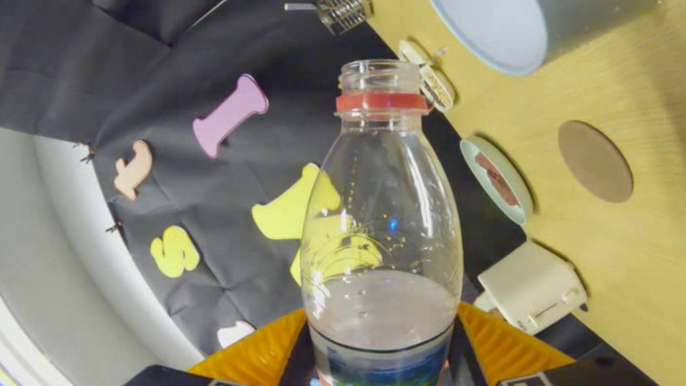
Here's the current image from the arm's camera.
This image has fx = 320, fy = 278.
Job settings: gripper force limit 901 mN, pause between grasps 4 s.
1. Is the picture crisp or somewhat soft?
Somewhat soft
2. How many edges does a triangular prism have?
Nine edges
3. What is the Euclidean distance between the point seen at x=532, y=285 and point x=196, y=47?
Around 126.1 centimeters
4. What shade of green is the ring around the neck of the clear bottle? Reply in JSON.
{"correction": "the ring is not green", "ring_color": "red"}
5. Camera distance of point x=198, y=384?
Around 7.1 centimeters
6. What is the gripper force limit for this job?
901 mN
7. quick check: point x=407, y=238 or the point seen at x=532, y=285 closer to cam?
Point x=407, y=238
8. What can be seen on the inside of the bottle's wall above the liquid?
Small droplets are scattered on the clear wall above the liquid.
